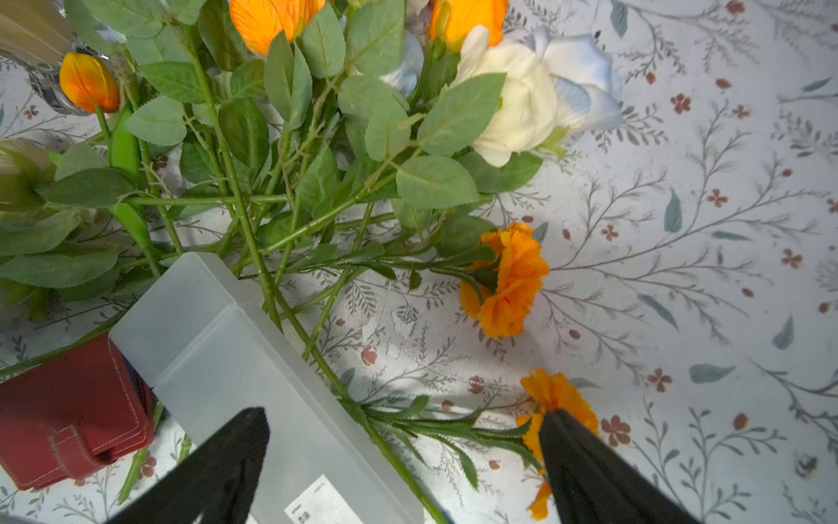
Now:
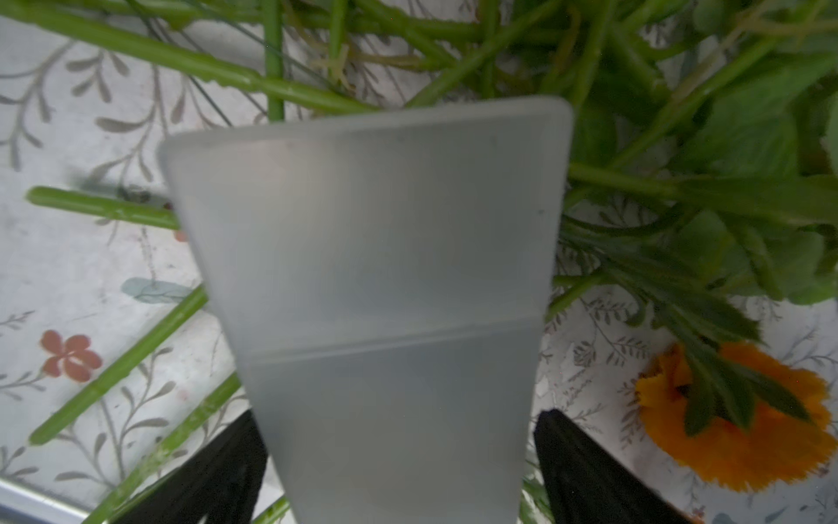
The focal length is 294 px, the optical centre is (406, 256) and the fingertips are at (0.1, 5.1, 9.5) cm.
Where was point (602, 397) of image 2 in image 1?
[446, 332]
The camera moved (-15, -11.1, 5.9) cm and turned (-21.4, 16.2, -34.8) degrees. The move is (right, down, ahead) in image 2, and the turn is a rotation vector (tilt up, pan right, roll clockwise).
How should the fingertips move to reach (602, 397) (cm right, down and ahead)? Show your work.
Same point in image 1: (446, 332)
Lens distortion: small
Without the rotation = (446, 332) rotated by (21.4, -16.2, 34.8) degrees = (349, 211)
Shift in x = 349 - 602 = -253 px
Pixels from centre = 349 - 406 = -57 px
Depth = (focal length * move right - pixels from centre * move ahead) / shift = (294 * (-15) - (-57) * 5.9) / (-253) = (-4410 - (-336.3)) / (-253) = -4073.7 / (-253) = 16.1 cm
Right of the camera ≈ 10.8 cm
Down from the camera ≈ 7.2 cm
Offset = (right, down, depth) - fingertips = (10.8, 7.2, 16.1) - (0.1, 5.1, 9.5) = (10.7, 2.1, 6.6) cm
Would closing now pinch that exact spot? no
